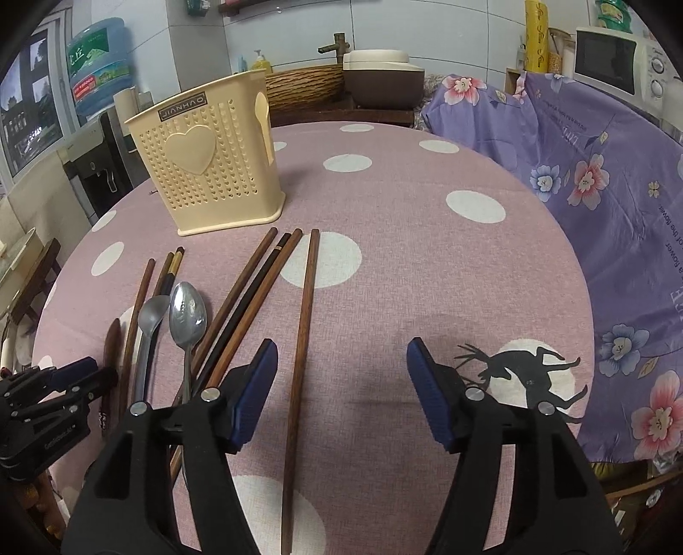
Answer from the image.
How far into the scene is the surface at (360, 111), counting from the camera?
a) 0.399 metres
b) 0.249 metres
c) 0.640 metres
d) 0.155 metres
c
Range to the surface at (150, 261)?
a) 0.234 metres
b) 0.486 metres
a
how far away is the surface at (523, 457) from the camera in this shot
a) 0.182 metres
b) 0.078 metres
c) 0.051 metres
d) 0.119 metres
c
